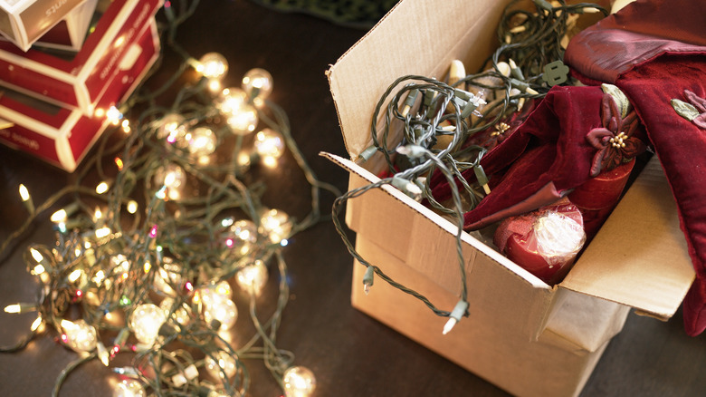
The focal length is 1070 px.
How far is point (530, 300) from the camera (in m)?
1.014
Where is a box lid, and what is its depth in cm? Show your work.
Position in the image: (639, 250)
Opposite edges: (624, 303), (655, 156)
Span in pixels = sqrt((655 - 624)**2 + (303 - 156)**2) = 150 px
Actual span ~ 14.4 cm
Distance = focal length * actual span / span in pixels = 1070 * 14.4 / 150 = 102.7 cm
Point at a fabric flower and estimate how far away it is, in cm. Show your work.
Position in the image: (614, 138)
Opposite edges: (609, 169), (612, 96)
Span in pixels = sqrt((612 - 609)**2 + (169 - 96)**2) = 73 px
Actual span ~ 7.0 cm
Distance = focal length * actual span / span in pixels = 1070 * 7.0 / 73 = 102.6 cm
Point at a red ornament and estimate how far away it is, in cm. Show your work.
Position in the image: (543, 240)
Opposite edges: (500, 249), (583, 231)
Span in pixels = sqrt((583 - 500)**2 + (249 - 231)**2) = 85 px
Actual span ~ 8.2 cm
Distance = focal length * actual span / span in pixels = 1070 * 8.2 / 85 = 103.2 cm
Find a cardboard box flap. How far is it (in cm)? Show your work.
Position in the image: (438, 223)
Opposite edges: (322, 154), (550, 288)
Span in pixels = sqrt((550 - 322)**2 + (288 - 154)**2) = 264 px
Actual span ~ 24.7 cm
Distance = focal length * actual span / span in pixels = 1070 * 24.7 / 264 = 100.1 cm
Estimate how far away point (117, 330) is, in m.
1.223
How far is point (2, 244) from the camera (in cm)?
126.2
